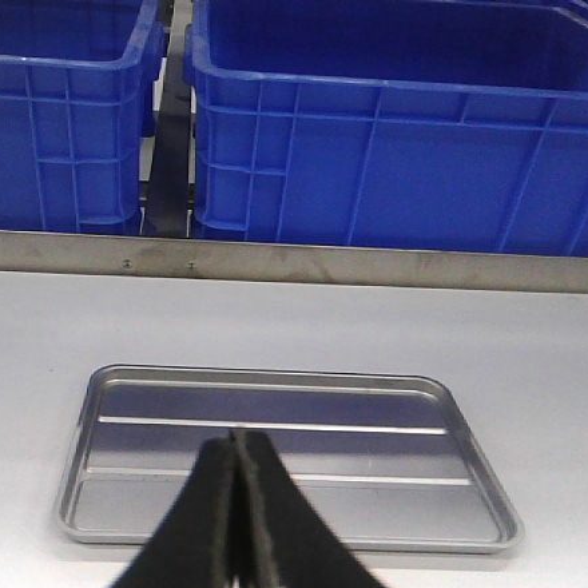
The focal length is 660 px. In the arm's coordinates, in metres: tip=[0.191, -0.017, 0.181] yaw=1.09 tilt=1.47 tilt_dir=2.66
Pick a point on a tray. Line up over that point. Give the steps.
Tray: at (381, 451)
Where the gripper would land: below the image
Offset right in the image ~ 0.093 m
Offset up in the image ~ 0.223 m
Image right, in the arm's axes = (cos(yaw), sin(yaw)) = (cos(1.09), sin(1.09)) = (0.462, 0.887)
Image up, in the arm's axes = (-sin(yaw), cos(yaw)) = (-0.887, 0.462)
Move = offset right * image right + offset up * image up = 0.093 * (0.462, 0.887) + 0.223 * (-0.887, 0.462) = (-0.155, 0.186) m
Target = tip + move = (0.191, -0.017) + (-0.155, 0.186) = (0.036, 0.169) m
Length of the move = sqrt((-0.155)**2 + 0.186**2) = 0.242 m
Lined up already (within 0.02 m)? 0.242 >= 0.02, so no
